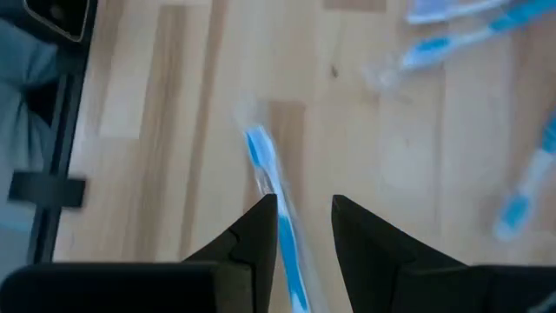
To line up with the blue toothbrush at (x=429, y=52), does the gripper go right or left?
right
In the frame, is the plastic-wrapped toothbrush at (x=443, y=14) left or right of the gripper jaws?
right
